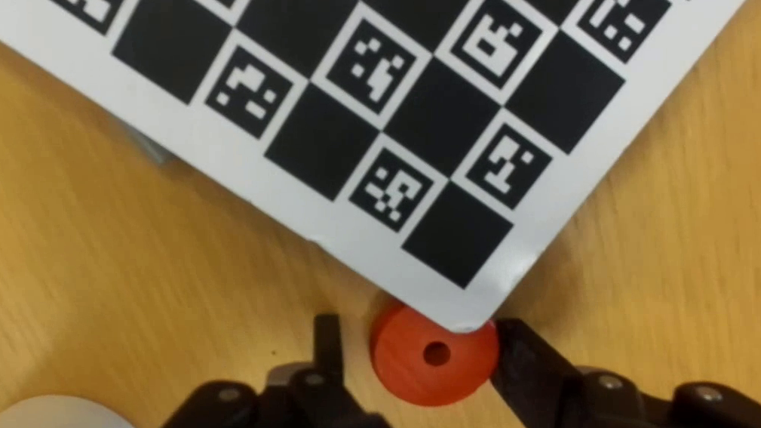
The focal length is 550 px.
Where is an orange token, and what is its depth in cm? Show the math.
Location: (436, 363)
Edges: (370, 347), (493, 370)
Size in the image = √((493 − 370)² + (370 − 347)²) = 125 px
True size ≈ 3.6 cm
Depth = focal length × true size ÷ size in the image = 550 × 3.6 ÷ 125 = 15.8 cm
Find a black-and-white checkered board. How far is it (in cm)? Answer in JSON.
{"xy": [416, 104], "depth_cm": 12.8}
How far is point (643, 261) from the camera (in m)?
0.158
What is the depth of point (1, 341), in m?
0.172
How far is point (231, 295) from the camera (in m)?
0.165
